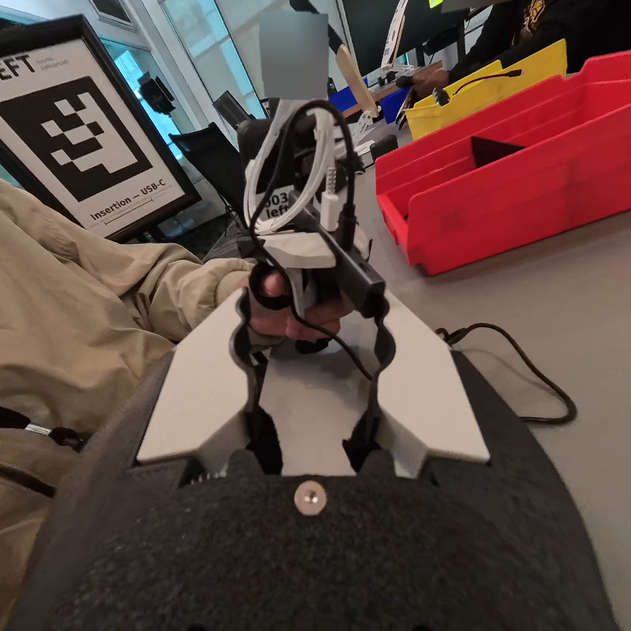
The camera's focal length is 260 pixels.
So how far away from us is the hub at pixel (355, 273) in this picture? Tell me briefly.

The estimated depth of the hub at pixel (355, 273) from the camera is 12.3 cm.

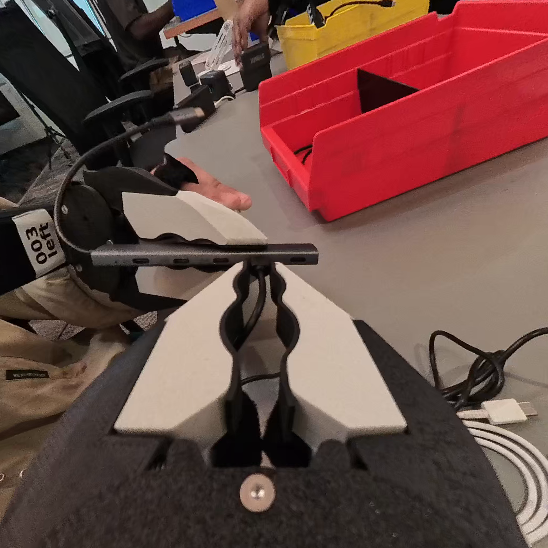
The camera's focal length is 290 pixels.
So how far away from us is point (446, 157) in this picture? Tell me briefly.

The estimated depth of point (446, 157) from the camera is 31.3 cm.

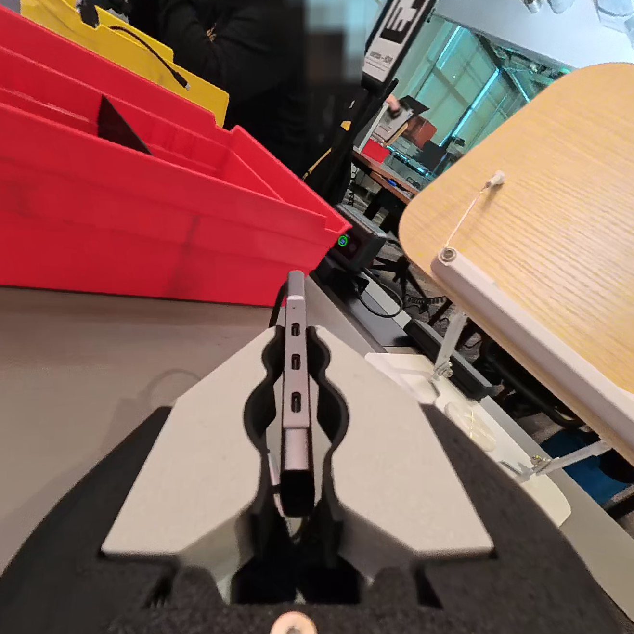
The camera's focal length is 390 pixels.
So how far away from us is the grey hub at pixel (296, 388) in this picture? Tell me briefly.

The estimated depth of the grey hub at pixel (296, 388) from the camera is 11.1 cm.

